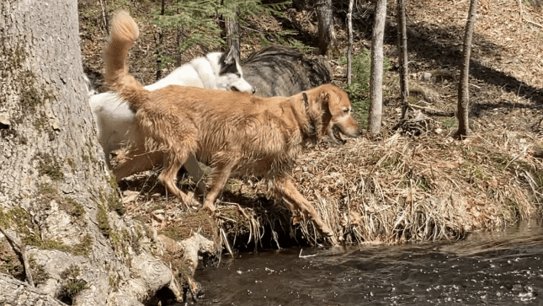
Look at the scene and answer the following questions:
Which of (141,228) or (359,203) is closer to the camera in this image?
(141,228)

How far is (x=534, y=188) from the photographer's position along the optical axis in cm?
919

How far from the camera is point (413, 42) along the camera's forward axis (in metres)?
17.2

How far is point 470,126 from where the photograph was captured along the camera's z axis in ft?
36.5

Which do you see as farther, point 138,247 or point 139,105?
point 139,105

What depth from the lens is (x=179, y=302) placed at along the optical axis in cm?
606

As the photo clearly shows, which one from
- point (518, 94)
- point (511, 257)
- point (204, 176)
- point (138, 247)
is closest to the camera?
point (138, 247)

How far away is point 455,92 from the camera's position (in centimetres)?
1433

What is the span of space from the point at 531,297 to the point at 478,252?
1.49 metres

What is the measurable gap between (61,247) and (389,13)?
631 inches

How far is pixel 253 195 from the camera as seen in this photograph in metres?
8.28

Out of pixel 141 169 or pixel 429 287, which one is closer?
pixel 429 287

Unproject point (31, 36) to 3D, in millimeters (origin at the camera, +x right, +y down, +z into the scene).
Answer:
(-1934, -937, 5198)

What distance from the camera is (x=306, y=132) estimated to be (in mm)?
7672

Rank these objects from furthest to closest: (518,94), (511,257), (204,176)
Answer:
(518,94) > (204,176) > (511,257)

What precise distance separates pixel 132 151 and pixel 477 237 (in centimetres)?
434

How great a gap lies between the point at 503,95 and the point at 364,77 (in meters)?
3.98

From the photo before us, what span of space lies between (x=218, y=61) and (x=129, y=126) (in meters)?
2.36

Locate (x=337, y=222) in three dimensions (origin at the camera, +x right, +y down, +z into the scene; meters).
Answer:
(0.81, 0.86, 8.10)

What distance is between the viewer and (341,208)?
8199mm

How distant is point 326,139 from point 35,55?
5.21 metres

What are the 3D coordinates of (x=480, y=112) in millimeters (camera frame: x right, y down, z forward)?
(4244, -822, 13374)

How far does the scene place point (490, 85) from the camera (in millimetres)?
14850
